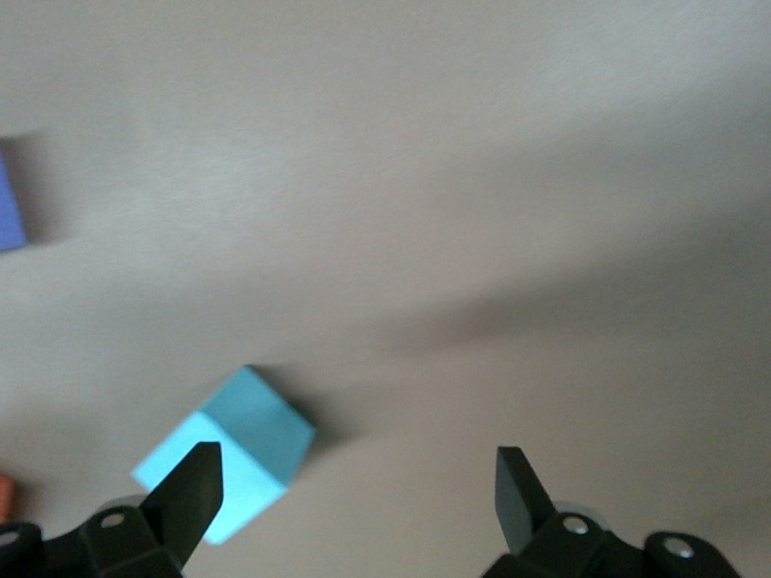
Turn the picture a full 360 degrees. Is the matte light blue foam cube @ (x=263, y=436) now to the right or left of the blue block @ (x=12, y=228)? Right.
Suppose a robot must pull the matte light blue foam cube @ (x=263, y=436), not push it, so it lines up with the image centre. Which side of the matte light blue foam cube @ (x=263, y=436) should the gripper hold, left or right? Right.
